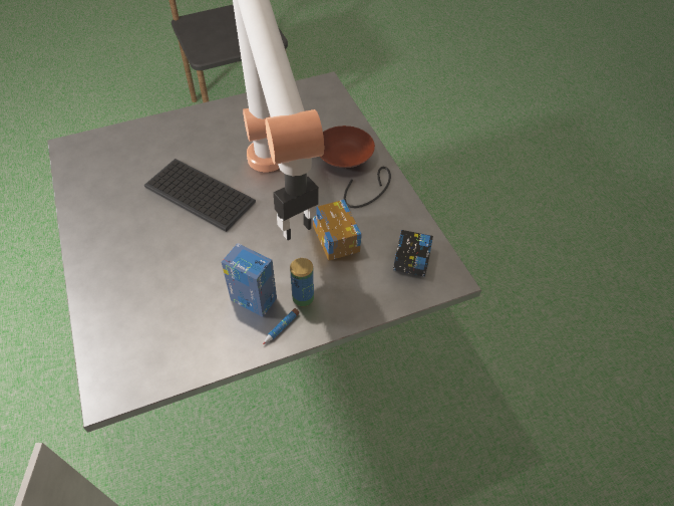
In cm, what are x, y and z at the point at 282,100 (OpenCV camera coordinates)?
(-10.5, -29.2, 105.8)

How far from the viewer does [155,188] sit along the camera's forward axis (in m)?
1.546

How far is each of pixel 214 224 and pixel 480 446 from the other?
1126 mm

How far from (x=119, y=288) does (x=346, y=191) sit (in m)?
0.659

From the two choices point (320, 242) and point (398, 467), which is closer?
point (320, 242)

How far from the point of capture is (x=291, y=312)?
1306mm

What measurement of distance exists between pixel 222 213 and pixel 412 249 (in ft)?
1.706

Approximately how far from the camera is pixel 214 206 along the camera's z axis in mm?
1505

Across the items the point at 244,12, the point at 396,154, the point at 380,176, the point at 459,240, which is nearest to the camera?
the point at 244,12

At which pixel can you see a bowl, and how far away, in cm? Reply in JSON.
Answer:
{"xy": [347, 147], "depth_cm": 167.7}

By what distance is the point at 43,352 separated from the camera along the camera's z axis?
199.1 centimetres

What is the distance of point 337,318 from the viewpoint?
51.94 inches

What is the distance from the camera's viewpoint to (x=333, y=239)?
136.9 cm

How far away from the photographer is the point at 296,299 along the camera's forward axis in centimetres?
131.6

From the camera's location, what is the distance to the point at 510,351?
204.2 centimetres

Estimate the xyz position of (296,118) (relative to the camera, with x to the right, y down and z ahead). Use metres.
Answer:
(-0.076, -0.250, 1.031)

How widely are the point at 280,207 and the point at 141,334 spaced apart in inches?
18.00

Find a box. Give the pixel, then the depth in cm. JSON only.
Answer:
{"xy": [413, 253], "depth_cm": 137.9}

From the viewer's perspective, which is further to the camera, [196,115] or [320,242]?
[196,115]
